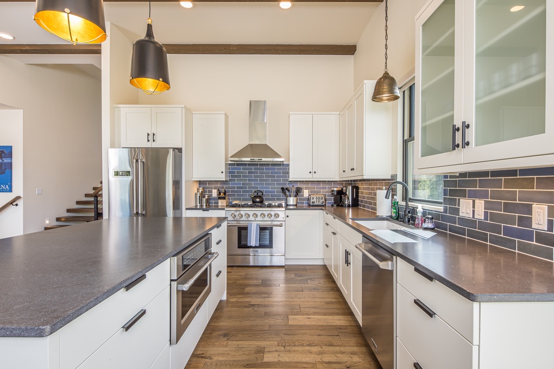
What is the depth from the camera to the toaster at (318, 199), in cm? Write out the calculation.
Edges: (308, 200), (325, 200)
Real span across the view ≈ 29.8 cm
Span in the image = 325 − 308 = 17 px
Focal length ≈ 250 px
Depth = focal length × real span / span in the image = 250 × 29.8 / 17 = 438.2 cm
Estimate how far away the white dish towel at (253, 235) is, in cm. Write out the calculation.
Edges: (253, 222), (253, 246)
Real span across the view ≈ 35.8 cm
Span in the image = 246 − 222 = 24 px
Depth = focal length × real span / span in the image = 250 × 35.8 / 24 = 372.9 cm
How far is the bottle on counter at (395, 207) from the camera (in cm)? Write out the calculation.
Edges: (395, 195), (395, 219)
Real span across the view ≈ 24.1 cm
Span in the image = 219 − 195 = 24 px
Depth = focal length × real span / span in the image = 250 × 24.1 / 24 = 251.0 cm
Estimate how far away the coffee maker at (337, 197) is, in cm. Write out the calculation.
Edges: (337, 187), (337, 205)
Real span across the view ≈ 30.9 cm
Span in the image = 205 − 187 = 18 px
Depth = focal length × real span / span in the image = 250 × 30.9 / 18 = 429.2 cm
